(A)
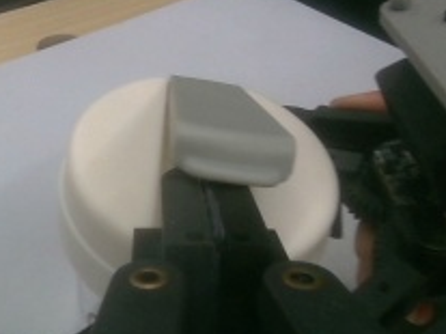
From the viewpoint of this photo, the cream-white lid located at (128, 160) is 4.3 in away.
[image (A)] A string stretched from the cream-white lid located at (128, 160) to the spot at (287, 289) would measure 2.1 in.
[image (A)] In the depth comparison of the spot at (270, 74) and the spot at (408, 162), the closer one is the spot at (408, 162).
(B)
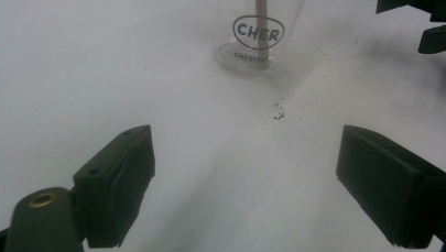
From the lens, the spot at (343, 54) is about 11.6 in away.
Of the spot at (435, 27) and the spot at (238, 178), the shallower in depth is the spot at (238, 178).
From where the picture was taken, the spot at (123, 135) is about 3.4 in away.
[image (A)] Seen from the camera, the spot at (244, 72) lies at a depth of 15.6 in.
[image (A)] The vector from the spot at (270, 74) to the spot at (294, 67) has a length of 1.1 in.
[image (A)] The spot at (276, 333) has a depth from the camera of 2.7 in.
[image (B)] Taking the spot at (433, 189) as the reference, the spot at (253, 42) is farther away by 5.4 in.
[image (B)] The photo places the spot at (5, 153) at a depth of 5.9 in.
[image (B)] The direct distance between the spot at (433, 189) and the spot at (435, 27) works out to 8.7 in.
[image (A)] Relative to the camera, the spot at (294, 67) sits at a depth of 16.5 in.
